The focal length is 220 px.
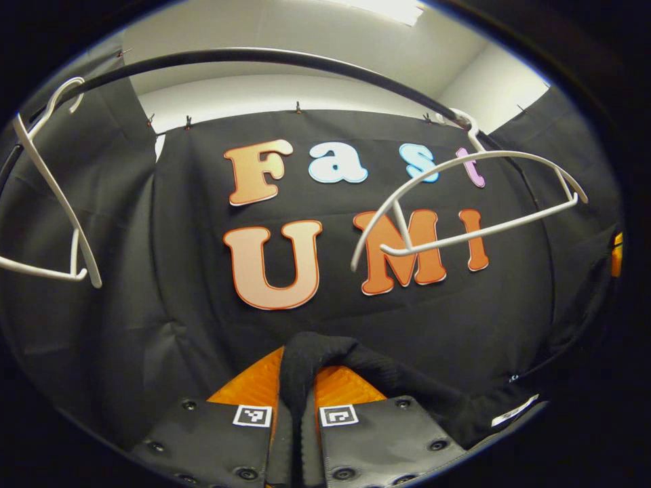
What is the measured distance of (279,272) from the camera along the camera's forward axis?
67.3 centimetres

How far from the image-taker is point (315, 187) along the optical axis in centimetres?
74.7

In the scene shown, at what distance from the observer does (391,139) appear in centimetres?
84.7

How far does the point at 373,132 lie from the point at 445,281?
2.505ft

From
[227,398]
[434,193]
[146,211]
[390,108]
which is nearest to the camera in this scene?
[227,398]

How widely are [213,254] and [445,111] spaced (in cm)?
75.6

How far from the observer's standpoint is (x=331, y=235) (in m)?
0.710

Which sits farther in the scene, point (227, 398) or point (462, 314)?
point (462, 314)

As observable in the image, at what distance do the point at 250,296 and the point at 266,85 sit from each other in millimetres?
1550

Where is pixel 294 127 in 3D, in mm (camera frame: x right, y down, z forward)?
(-115, -570, 805)

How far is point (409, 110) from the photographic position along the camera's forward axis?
39.81 inches

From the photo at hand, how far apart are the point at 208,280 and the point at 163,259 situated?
0.598 feet

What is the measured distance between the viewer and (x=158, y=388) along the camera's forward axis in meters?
0.353

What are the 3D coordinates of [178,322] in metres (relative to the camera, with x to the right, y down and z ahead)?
(-0.472, 0.298, 0.547)

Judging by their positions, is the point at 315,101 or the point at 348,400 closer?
the point at 348,400

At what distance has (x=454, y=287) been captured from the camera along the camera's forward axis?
69.4 cm

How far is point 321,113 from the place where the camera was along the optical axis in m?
0.844
